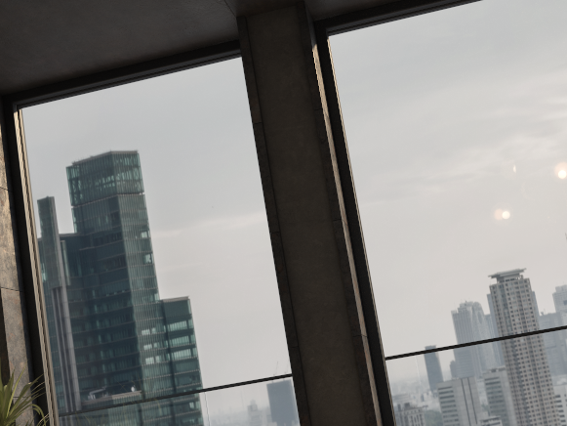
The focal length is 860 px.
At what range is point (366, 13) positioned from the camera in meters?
4.87

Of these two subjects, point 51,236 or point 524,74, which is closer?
point 524,74

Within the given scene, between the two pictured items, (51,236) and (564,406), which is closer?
(564,406)

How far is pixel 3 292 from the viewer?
4772mm

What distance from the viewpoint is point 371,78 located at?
15.9 feet

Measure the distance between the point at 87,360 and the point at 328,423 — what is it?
149 centimetres

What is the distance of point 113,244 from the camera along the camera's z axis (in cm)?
498

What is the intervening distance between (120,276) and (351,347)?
146cm

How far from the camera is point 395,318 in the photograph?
4548 mm

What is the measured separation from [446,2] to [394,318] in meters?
1.76

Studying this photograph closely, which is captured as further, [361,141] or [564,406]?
[361,141]

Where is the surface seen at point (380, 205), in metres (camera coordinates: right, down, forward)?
(0.53, -0.04, 4.69)

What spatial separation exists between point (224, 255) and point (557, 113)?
6.41 ft

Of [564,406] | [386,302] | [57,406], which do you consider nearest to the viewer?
[564,406]

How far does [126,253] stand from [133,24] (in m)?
1.25

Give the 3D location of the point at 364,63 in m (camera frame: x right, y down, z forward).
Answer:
(0.45, -0.83, 4.86)

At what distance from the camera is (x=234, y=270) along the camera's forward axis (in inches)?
189

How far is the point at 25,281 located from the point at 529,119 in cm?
296

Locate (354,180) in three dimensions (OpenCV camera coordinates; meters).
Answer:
(0.39, -0.18, 4.74)

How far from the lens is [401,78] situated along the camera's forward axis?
189 inches

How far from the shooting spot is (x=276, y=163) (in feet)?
15.0

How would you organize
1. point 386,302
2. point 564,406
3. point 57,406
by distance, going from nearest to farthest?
point 564,406 → point 386,302 → point 57,406

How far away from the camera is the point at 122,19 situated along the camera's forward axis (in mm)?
4591
